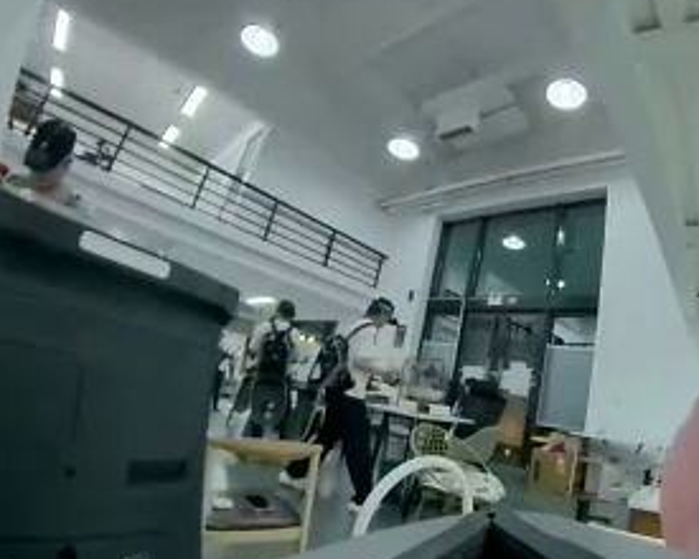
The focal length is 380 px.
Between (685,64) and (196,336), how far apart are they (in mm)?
2393

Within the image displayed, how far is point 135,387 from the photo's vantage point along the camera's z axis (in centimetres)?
60.8

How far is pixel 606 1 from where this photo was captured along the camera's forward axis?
1334 millimetres

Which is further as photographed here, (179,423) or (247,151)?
(247,151)

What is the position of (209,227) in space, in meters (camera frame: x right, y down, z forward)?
(-2.547, -0.951, 7.307)

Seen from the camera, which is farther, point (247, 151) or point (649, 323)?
point (247, 151)

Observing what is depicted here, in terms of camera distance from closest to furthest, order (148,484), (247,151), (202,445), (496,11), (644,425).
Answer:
(148,484)
(202,445)
(496,11)
(644,425)
(247,151)

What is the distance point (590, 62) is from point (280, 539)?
2659 mm

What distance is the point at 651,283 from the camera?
4699mm

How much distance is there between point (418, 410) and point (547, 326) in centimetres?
405.2

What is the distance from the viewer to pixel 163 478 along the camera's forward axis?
0.63 meters

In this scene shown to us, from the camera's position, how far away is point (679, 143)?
2128 millimetres

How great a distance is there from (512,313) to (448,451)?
4.72 meters

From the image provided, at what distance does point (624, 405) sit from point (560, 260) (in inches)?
112.99

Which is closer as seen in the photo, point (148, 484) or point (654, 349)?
point (148, 484)

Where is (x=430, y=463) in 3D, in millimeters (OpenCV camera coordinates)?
(97, 244, 466)

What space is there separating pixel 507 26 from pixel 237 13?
3230 millimetres

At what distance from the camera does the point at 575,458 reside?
4364 millimetres

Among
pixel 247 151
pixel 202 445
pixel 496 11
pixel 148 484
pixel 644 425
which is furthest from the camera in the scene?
pixel 247 151

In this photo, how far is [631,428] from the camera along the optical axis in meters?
4.28

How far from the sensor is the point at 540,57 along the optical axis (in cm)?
374.0

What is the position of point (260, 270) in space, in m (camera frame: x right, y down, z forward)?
(-1.703, -0.179, 7.715)

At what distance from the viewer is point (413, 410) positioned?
3.12 metres
